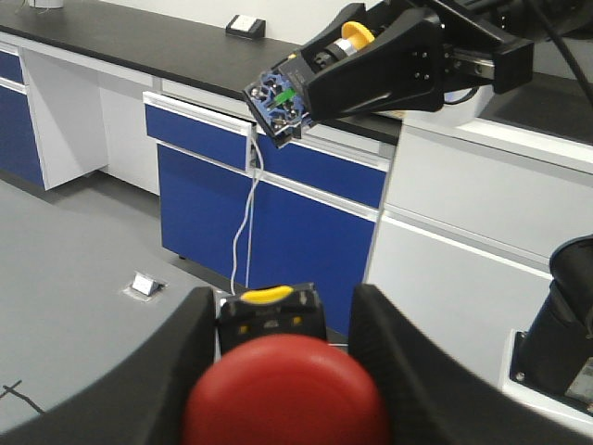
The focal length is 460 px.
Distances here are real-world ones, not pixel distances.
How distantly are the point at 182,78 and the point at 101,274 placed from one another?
2.720 ft

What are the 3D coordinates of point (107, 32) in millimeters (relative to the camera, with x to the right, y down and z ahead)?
(-650, -631, 1723)

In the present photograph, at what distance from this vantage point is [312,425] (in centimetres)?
8.8

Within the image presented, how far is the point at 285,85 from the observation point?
264 millimetres

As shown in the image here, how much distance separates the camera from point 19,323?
1499mm

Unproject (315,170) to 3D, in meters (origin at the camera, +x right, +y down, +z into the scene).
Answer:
(0.087, -0.087, 1.225)

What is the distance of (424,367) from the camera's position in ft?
0.272

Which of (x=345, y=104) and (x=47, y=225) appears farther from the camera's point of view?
(x=47, y=225)

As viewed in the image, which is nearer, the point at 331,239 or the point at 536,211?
the point at 536,211

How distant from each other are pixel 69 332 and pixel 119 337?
15.8 cm

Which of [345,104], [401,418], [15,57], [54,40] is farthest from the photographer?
[15,57]

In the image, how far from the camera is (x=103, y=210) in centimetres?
206.5

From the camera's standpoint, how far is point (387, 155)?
1.086m

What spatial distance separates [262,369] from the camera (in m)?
0.089

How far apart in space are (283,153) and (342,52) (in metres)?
0.994

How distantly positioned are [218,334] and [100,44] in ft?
5.454

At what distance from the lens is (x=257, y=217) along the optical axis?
55.74 inches

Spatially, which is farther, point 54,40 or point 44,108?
point 44,108

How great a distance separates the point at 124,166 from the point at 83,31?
0.698 meters

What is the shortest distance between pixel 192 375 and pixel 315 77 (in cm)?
19.2

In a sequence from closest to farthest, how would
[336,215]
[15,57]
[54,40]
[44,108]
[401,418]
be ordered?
1. [401,418]
2. [336,215]
3. [54,40]
4. [15,57]
5. [44,108]

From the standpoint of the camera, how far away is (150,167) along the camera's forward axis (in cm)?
212.8

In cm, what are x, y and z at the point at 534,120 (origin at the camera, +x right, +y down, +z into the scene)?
(49.1, -15.9, 90.1)
